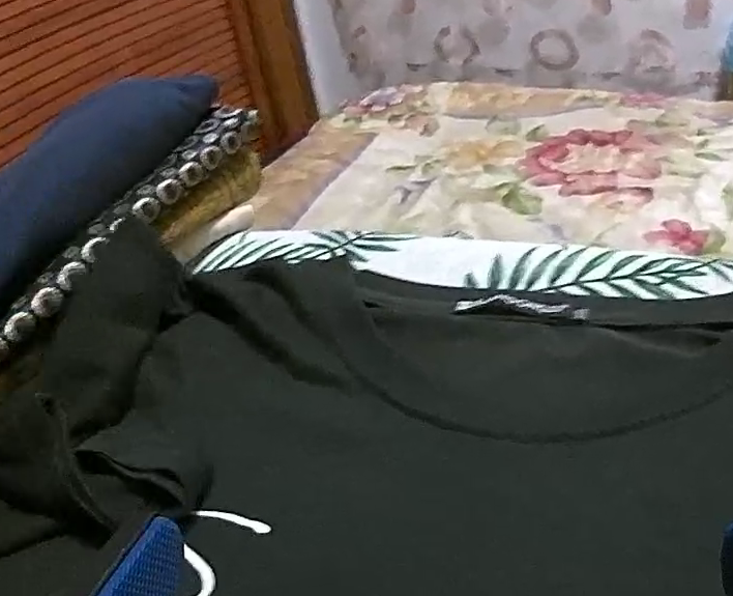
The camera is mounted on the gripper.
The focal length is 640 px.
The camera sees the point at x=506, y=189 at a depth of 39.2 inches.
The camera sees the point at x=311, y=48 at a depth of 84.6 inches.
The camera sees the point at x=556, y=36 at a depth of 70.1 inches.
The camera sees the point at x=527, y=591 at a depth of 7.3 inches.
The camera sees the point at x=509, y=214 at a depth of 36.7 inches.
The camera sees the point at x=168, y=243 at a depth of 15.0 inches.
